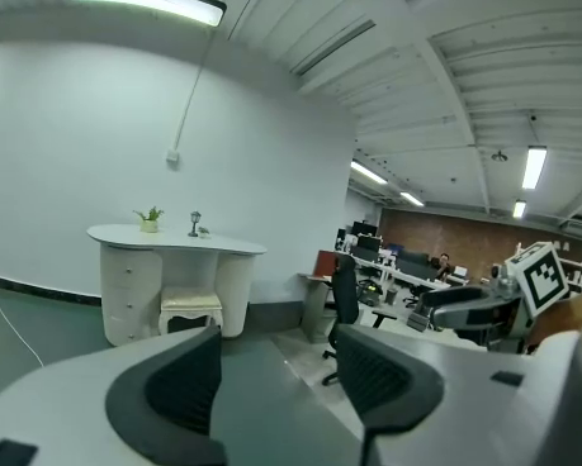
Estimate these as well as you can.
> Going by depth from the camera, is point [335, 82] the nearer one relative to point [301, 393]?
No.
> Quick check: how far is the stool at [192, 309] from point [397, 182]? No need to be exact.
approx 5.2 m
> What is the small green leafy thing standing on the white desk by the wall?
A potted plant.
> Check whether the stool at [192, 309] lies at a greater depth than point [424, 79].
No.
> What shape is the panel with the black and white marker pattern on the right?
The panel with the marker pattern is roughly square.
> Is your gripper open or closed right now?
Your question is about my gripper, and it is open.
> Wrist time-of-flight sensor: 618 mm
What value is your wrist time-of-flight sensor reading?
618 mm.
> If you measured from the camera, would point [397, 182] or point [341, 143] be closer?
Point [341, 143], it seems.
